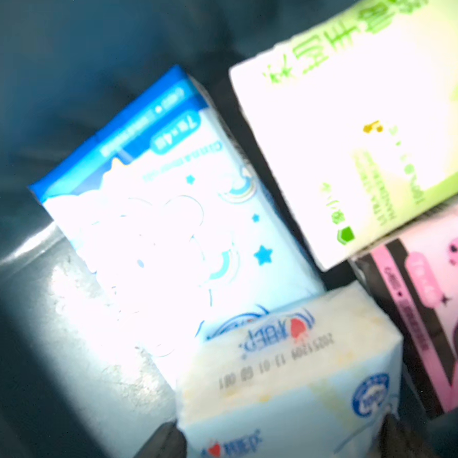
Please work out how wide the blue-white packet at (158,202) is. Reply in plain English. To fit around the blue-white packet at (158,202), the fingers should spread 51 mm.
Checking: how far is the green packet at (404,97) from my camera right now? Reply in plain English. The scene depth at the green packet at (404,97) is 80 mm.
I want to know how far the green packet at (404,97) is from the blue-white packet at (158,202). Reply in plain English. Measured point to point, the green packet at (404,97) and the blue-white packet at (158,202) are 66 mm apart.
